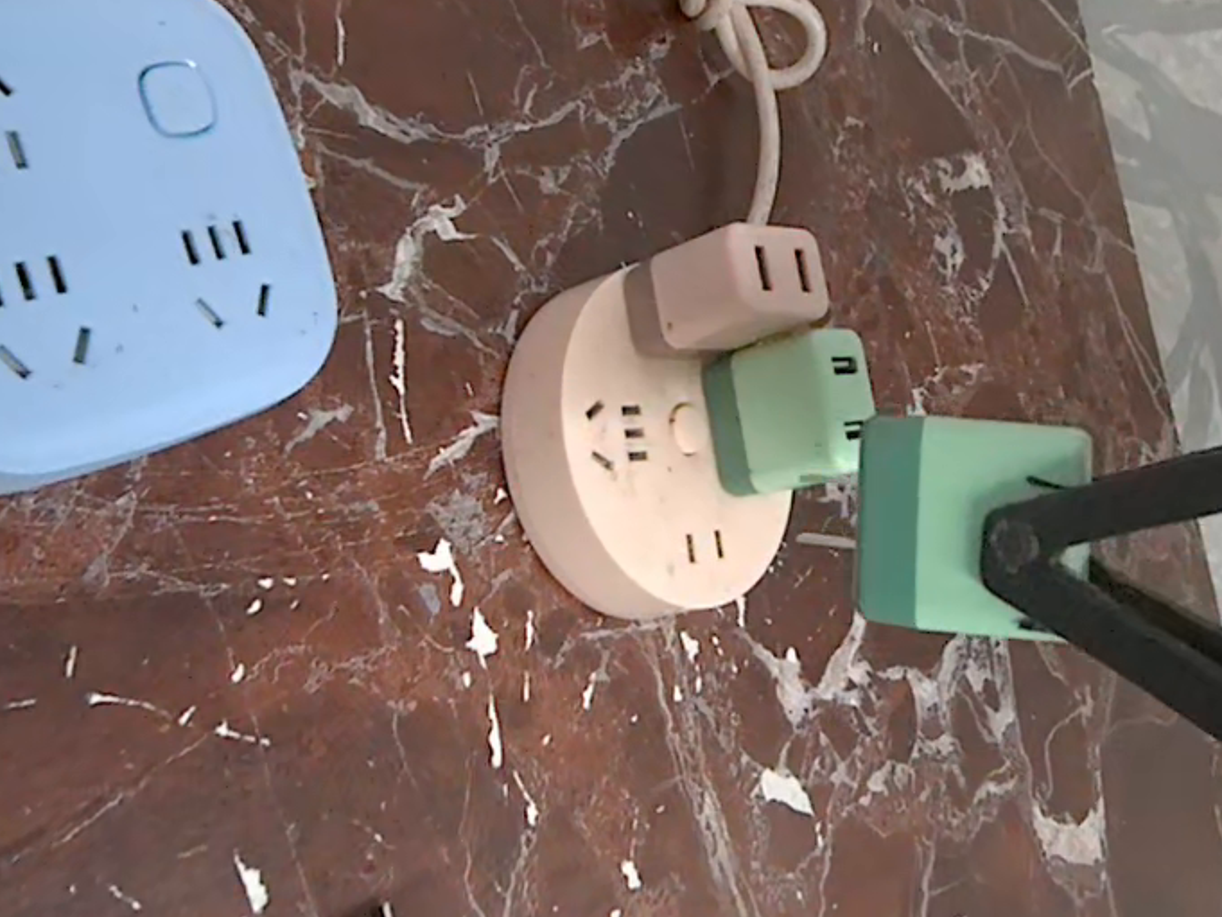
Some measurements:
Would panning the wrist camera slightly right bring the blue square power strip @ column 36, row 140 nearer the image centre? no
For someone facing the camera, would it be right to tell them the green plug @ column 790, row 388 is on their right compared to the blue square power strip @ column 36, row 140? no
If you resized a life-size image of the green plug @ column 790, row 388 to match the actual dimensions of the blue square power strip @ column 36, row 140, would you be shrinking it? no
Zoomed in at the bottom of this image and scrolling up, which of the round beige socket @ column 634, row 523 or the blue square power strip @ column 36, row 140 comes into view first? the round beige socket
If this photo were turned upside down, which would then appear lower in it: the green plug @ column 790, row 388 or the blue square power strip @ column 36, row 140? the blue square power strip
